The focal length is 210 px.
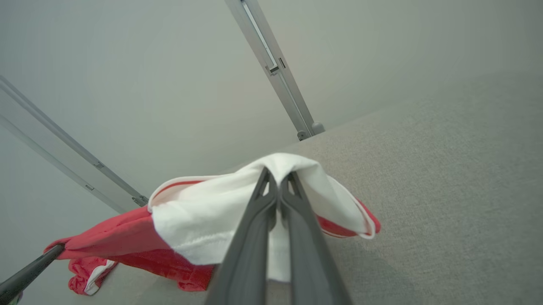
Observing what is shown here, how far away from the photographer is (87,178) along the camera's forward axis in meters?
0.884

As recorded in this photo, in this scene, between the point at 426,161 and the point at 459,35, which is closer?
the point at 426,161

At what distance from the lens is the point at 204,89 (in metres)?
0.616

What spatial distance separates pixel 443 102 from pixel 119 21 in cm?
75.2

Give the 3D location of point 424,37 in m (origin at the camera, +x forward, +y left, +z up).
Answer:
(0.482, -0.371, 0.276)

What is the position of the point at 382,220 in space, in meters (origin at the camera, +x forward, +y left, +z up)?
(0.248, -0.136, -0.081)

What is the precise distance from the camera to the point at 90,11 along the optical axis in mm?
515

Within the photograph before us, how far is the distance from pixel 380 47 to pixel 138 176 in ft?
3.343

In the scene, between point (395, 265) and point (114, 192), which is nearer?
point (395, 265)

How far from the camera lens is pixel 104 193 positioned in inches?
36.07

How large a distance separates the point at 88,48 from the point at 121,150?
38.8 centimetres

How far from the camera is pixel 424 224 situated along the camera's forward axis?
0.729ft

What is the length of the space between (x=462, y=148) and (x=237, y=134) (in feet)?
1.868

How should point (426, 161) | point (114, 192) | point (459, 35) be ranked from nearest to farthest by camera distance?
point (426, 161), point (459, 35), point (114, 192)

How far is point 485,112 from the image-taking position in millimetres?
288

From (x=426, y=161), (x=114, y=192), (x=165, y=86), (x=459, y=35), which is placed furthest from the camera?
(x=114, y=192)

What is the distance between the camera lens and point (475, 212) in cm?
20.7

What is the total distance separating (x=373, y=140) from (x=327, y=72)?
278 mm

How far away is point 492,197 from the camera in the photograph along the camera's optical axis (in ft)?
0.687

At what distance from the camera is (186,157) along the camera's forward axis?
80.4cm

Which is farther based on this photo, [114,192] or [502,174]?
[114,192]

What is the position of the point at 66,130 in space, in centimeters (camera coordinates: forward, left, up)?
(78.0, 78.3, 8.7)

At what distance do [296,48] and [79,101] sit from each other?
2.433ft
